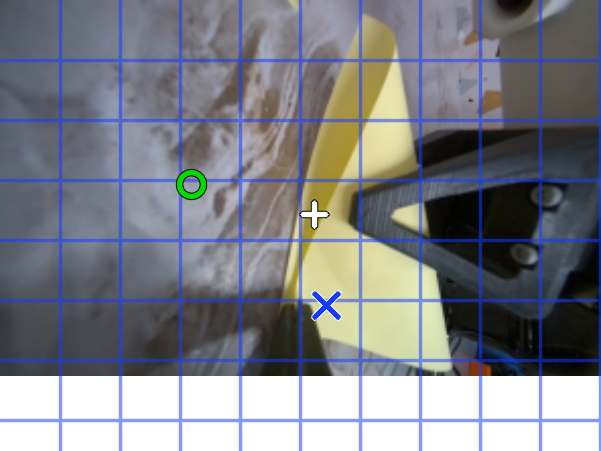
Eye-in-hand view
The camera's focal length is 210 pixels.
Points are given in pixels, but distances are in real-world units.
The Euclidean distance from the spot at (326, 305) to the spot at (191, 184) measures 0.079 meters.
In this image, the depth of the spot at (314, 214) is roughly 0.099 meters.
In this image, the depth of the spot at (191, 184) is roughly 0.068 meters.
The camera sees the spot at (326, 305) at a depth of 0.101 meters.
